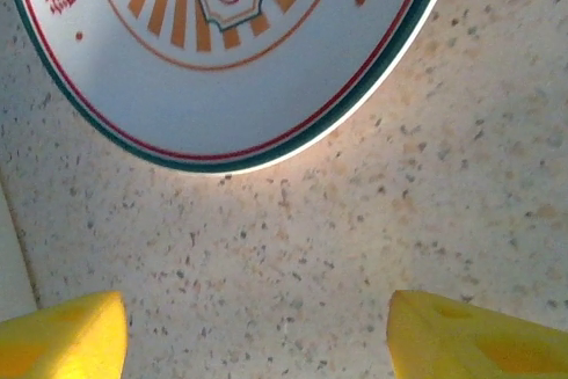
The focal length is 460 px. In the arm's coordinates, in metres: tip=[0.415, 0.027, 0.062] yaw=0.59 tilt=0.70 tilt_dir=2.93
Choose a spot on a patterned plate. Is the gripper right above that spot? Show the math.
Patterned plate: pixel (235, 1)
Going straight down, the gripper lands at: (340, 263)
Gap right in the picture ≈ -0.027 m
Gap up in the picture ≈ 0.080 m
Picture right, in the arm's axes = (cos(yaw), sin(yaw)) = (cos(0.59), sin(0.59)) = (0.831, 0.556)
Picture up, in the arm's axes = (-sin(yaw), cos(yaw)) = (-0.556, 0.831)
Move = gap right × picture right + gap up × picture up = -0.027 × (0.831, 0.556) + 0.080 × (-0.556, 0.831) = (-0.067, 0.051) m
Target = tip + move = (0.415, 0.027) + (-0.067, 0.051) = (0.348, 0.078) m
Length of the move = √((-0.067)² + 0.051²) = 0.084 m
Lined up (within 0.02 m)? 0.084 ≥ 0.02, so no
